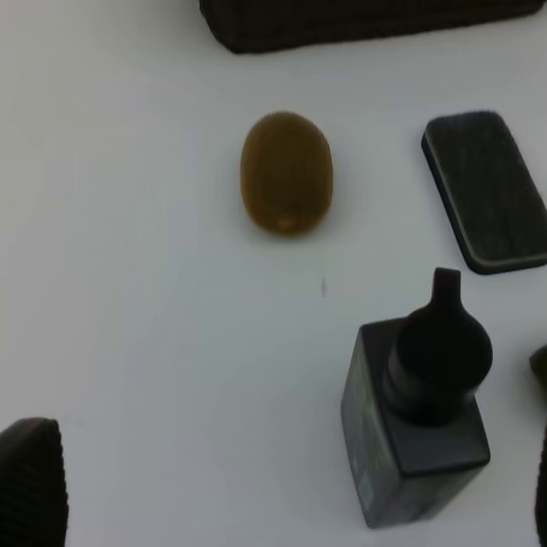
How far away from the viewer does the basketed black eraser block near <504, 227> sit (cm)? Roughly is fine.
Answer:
Depth: 42 cm.
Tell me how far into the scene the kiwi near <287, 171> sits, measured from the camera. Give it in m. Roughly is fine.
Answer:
Maybe 0.41 m.
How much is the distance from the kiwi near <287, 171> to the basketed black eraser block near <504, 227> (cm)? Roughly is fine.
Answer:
I'd say 13 cm.
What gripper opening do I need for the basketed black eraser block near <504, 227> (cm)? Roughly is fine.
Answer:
I'd say 6 cm.
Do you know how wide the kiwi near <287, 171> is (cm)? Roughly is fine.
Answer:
My estimate is 5 cm.
